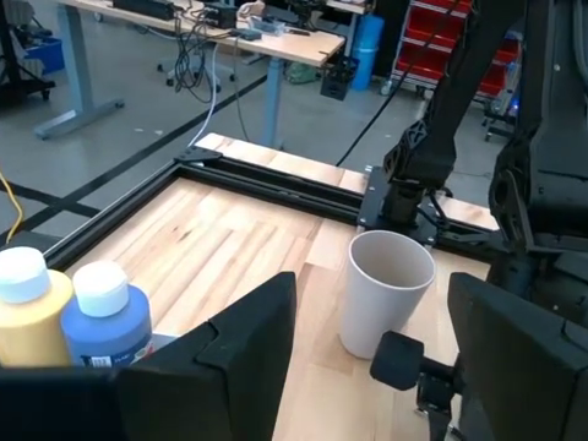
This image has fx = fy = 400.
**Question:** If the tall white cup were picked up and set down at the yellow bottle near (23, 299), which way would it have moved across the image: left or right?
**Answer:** Left

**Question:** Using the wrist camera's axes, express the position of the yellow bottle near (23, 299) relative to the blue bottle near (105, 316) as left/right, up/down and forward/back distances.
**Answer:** 4.6 cm left; 1.1 cm up; 0.4 cm back

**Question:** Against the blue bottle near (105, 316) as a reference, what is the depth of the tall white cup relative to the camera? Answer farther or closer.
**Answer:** Farther

